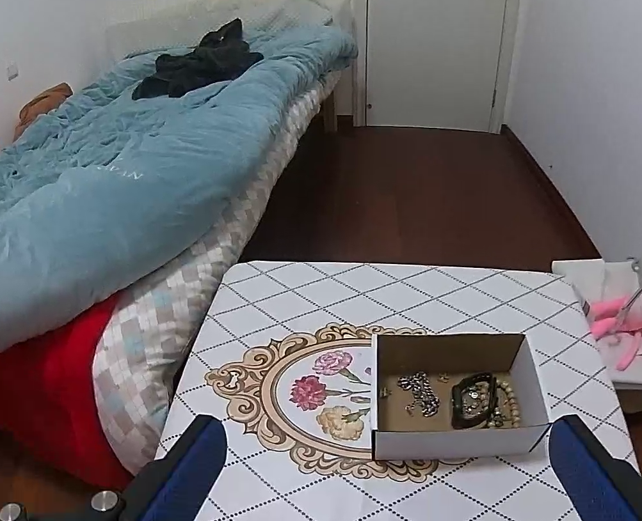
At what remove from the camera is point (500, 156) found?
6.514 feet

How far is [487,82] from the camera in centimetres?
205.2

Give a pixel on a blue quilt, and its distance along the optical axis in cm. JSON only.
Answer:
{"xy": [95, 201], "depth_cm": 51.5}

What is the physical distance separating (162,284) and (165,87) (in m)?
1.175

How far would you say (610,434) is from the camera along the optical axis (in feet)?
1.105

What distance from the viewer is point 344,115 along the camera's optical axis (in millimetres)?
2335

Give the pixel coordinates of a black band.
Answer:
(469,397)

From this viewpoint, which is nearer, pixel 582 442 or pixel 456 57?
pixel 582 442

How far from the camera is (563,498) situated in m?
0.295

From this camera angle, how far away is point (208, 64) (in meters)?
1.396

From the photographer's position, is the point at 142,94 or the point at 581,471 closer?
the point at 581,471

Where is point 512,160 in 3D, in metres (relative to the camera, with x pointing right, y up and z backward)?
(1.040, 0.588, -1.958)

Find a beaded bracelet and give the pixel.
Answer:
(511, 409)

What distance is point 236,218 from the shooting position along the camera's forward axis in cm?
76.7

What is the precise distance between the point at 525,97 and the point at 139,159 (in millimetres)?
1998

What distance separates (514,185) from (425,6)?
1.156 metres

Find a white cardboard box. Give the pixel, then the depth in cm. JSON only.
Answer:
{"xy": [456, 442], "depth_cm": 33.1}

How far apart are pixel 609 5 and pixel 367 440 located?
155.1 centimetres

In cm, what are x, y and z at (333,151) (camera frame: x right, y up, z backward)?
(5.3, 58.7, -206.9)

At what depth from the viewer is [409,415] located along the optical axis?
1.329 ft

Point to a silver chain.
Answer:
(419, 390)

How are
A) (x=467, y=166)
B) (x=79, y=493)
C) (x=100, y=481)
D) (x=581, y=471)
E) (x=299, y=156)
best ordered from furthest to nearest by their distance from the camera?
(x=299, y=156)
(x=467, y=166)
(x=79, y=493)
(x=100, y=481)
(x=581, y=471)
